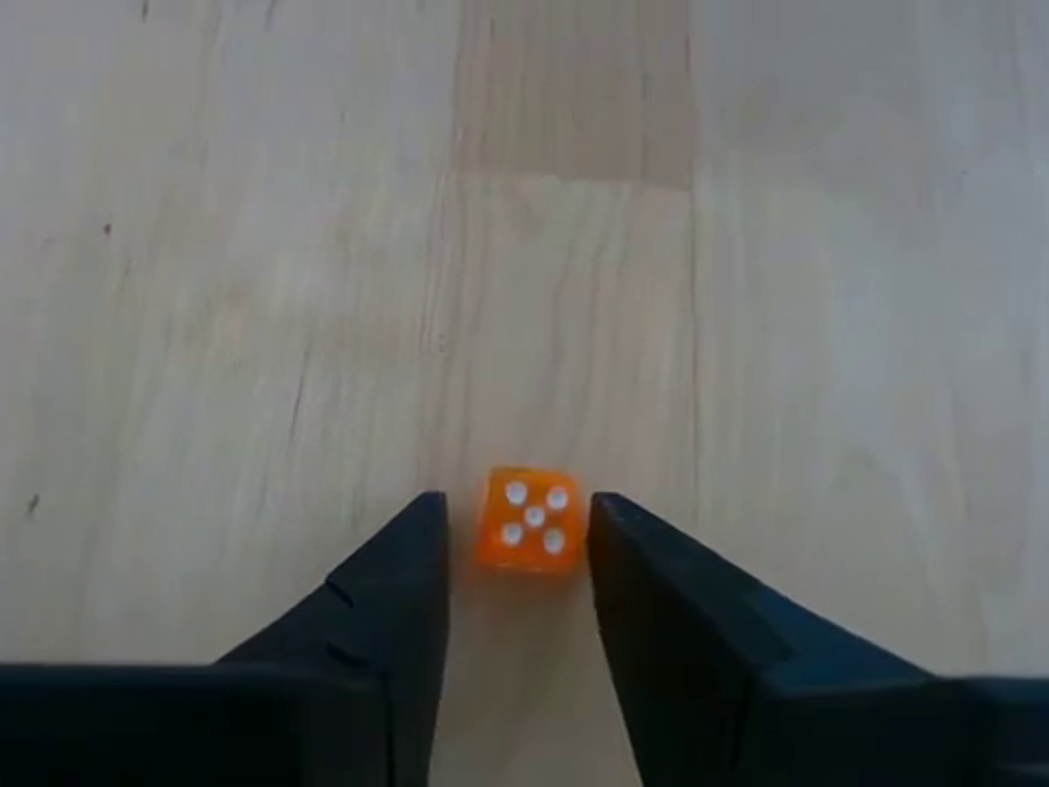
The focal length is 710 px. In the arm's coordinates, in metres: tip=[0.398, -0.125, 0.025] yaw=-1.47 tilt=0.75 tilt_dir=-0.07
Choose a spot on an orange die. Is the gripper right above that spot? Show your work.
Orange die: at (534, 506)
Where the gripper would land: (511, 525)
Error right in the image ~ 0.002 m
Error up in the image ~ 0.002 m
Image right, in the arm's axes = (cos(yaw), sin(yaw)) = (cos(-1.47), sin(-1.47)) = (0.101, -0.995)
Image up, in the arm's axes = (-sin(yaw), cos(yaw)) = (0.995, 0.101)
Move = error right * image right + error up * image up = 0.002 * (0.101, -0.995) + 0.002 * (0.995, 0.101) = (0.002, -0.002) m
Target = tip + move = (0.398, -0.125) + (0.002, -0.002) = (0.400, -0.127) m
Length of the move = sqrt(0.002**2 + (-0.002)**2) = 0.003 m
Lined up (within 0.02 m)? 0.003 < 0.02, so yes
